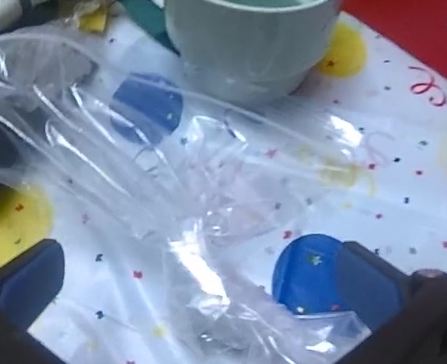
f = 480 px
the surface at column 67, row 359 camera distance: 17.9 cm
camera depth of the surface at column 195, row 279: 17.1 cm
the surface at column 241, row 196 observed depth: 21.8 cm
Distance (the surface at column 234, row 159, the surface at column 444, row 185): 10.8 cm
